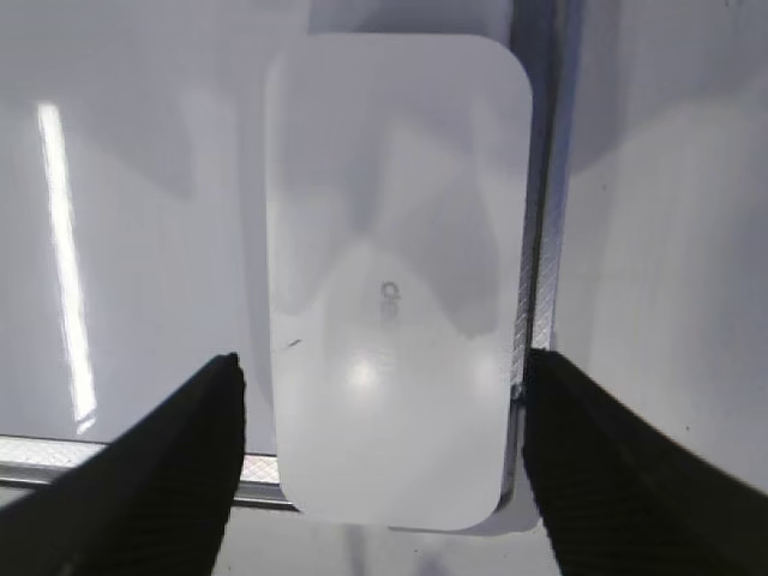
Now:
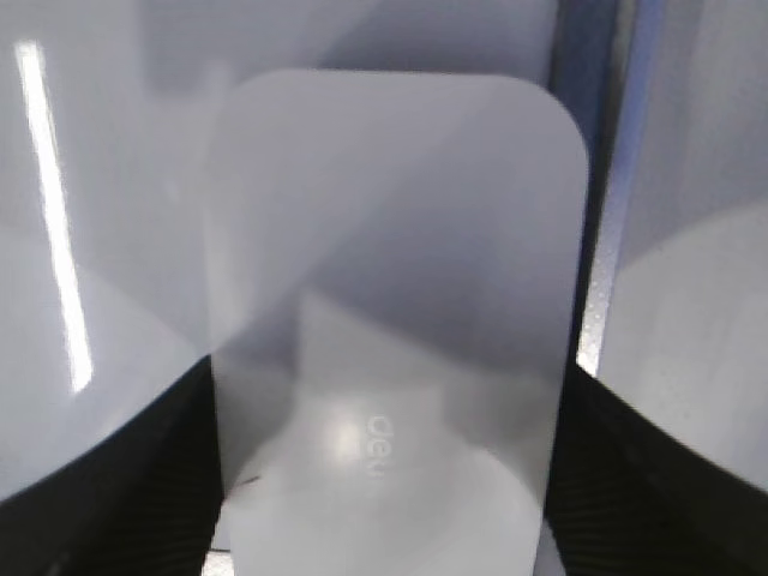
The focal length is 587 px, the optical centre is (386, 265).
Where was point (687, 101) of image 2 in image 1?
[618, 75]
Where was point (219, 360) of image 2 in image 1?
[271, 242]
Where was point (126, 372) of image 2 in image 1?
[185, 302]
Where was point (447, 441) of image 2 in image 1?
[439, 307]
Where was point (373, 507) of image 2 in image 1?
[385, 362]
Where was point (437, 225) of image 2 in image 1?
[431, 142]
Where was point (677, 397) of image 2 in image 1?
[628, 318]
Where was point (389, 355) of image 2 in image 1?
[397, 240]
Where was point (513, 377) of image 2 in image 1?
[487, 257]
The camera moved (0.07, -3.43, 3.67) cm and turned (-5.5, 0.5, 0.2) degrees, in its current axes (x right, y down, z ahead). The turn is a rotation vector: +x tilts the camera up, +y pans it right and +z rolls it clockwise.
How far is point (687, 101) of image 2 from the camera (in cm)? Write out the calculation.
Match in image 1: (618, 75)
Lens distortion: small
With the camera's turn undone = (618, 75) rotated by (5.5, -0.5, -0.2) degrees = (620, 11)
Disparity in y = 11 - 101 = -90 px
Pixels from centre = 11 - 265 = -254 px
Depth = (focal length * move down - pixels from centre * move ahead) / disparity = (587 * (-3.43) - (-254) * 3.67) / (-90) = (-2013.41 - (-932.18)) / (-90) = -1081.23 / (-90) = 12.0 cm
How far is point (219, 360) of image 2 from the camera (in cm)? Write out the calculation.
Match in image 1: (271, 242)
Lens distortion: small
With the camera's turn undone = (271, 242) rotated by (5.5, -0.5, -0.2) degrees = (264, 186)
Disparity in y = 186 - 360 = -174 px
Pixels from centre = 186 - 265 = -79 px
Depth = (focal length * move down - pixels from centre * move ahead) / disparity = (587 * (-3.43) - (-79) * 3.67) / (-174) = (-2013.41 - (-289.93)) / (-174) = -1723.48 / (-174) = 9.9 cm
